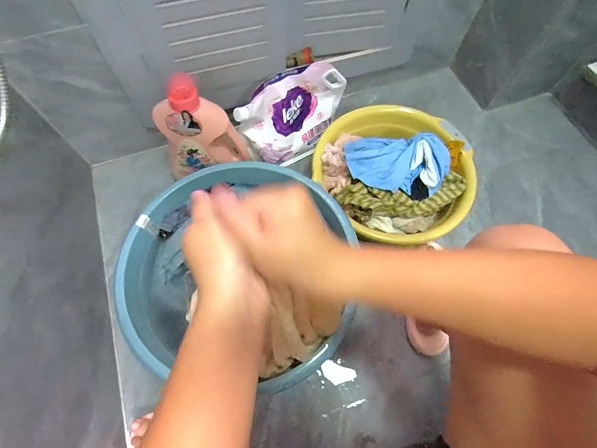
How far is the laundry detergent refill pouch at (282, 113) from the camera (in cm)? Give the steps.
Edge pixels: (248, 143), (342, 75)
True size ≈ 28.6 cm
Size in the image = √((342 − 248)² + (143 − 75)²) = 116 px
Focal length ≈ 330 px
Depth = focal length × true size ÷ size in the image = 330 × 28.6 ÷ 116 = 81.4 cm
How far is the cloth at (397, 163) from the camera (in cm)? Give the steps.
Edge pixels: (346, 162), (450, 162)
True size ≈ 22.6 cm
Size in the image = 450 − 346 = 104 px
Depth = focal length × true size ÷ size in the image = 330 × 22.6 ÷ 104 = 71.7 cm
